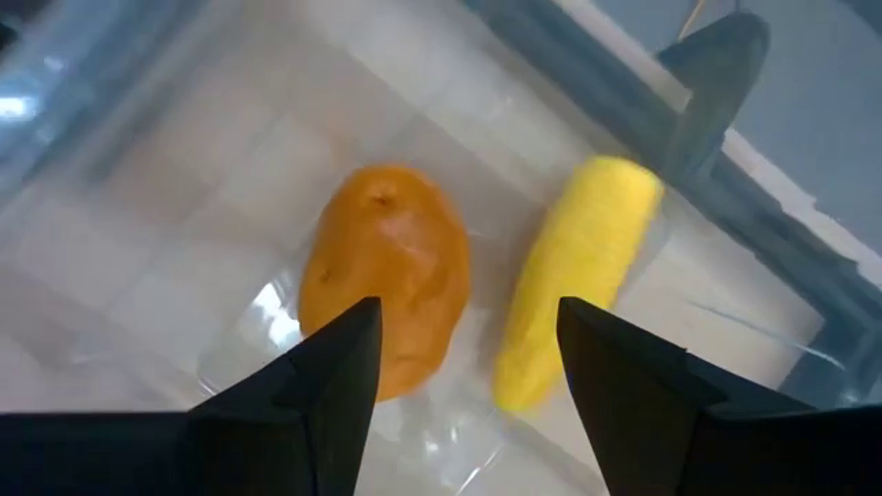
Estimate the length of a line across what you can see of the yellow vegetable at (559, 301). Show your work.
True span ~ 12.1 cm
Edge pixels: (508, 410), (626, 160)
Apparent span = sqrt((626 - 508)**2 + (410 - 160)**2) = 276 px
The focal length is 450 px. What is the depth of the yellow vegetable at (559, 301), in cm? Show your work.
Depth = focal length * true span / apparent span = 450 * 12.1 / 276 = 19.7 cm
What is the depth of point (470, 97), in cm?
21.5
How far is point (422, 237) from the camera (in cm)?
15.9
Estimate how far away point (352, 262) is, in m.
0.158
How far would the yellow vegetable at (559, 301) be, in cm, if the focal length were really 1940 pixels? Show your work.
Depth = focal length * true span / apparent span = 1940 * 12.1 / 276 = 85.1 cm
